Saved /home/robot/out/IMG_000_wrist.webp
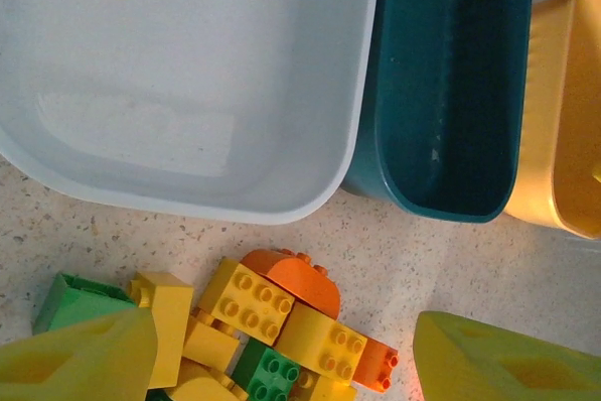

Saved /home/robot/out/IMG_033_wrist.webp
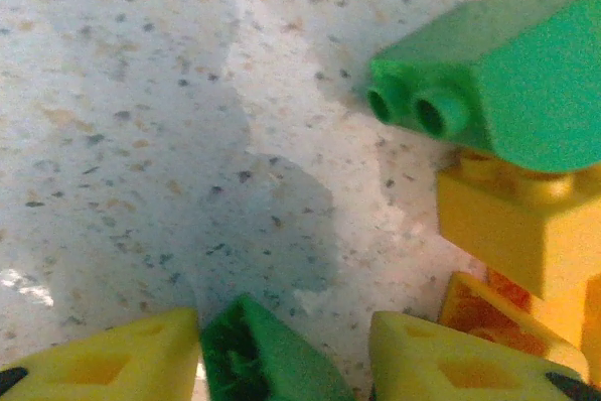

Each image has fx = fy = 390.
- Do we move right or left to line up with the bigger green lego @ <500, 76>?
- right
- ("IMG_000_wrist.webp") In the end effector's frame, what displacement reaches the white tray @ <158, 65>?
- left 6.8 centimetres, up 3.5 centimetres, forward 14.5 centimetres
